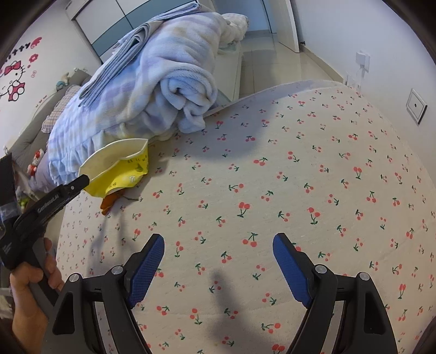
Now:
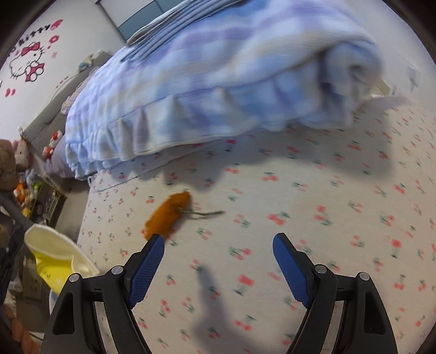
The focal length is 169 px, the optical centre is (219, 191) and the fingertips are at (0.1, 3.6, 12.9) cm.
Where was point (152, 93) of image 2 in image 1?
[94, 128]
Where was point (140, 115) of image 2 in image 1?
[90, 142]
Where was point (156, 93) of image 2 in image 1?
[96, 129]
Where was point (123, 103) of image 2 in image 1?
[82, 134]
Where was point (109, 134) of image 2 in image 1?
[77, 154]
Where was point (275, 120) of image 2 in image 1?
[158, 134]
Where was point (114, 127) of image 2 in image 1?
[79, 149]
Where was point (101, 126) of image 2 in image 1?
[71, 149]
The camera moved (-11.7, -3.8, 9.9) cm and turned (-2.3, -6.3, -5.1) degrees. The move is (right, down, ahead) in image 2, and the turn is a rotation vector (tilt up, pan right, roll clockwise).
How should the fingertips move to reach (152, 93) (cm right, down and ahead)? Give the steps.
Match in image 1: (94, 128)
Lens distortion: too large to triangulate
Estimated depth ≈ 14.3 cm
Right of the camera ≈ -7.0 cm
Down from the camera ≈ -10.2 cm
From the fingertips = (right, down, depth) - fingertips = (-7.0, -10.2, 14.3) - (0.1, 3.6, 12.9) = (-7.1, -13.8, 1.4) cm
Between the fingers? no
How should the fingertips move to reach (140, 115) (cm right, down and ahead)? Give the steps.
Match in image 1: (90, 142)
Lens distortion: too large to triangulate
Estimated depth ≈ 15.8 cm
Right of the camera ≈ -8.8 cm
Down from the camera ≈ -8.5 cm
From the fingertips = (right, down, depth) - fingertips = (-8.8, -8.5, 15.8) - (0.1, 3.6, 12.9) = (-8.9, -12.1, 2.9) cm
Between the fingers? no
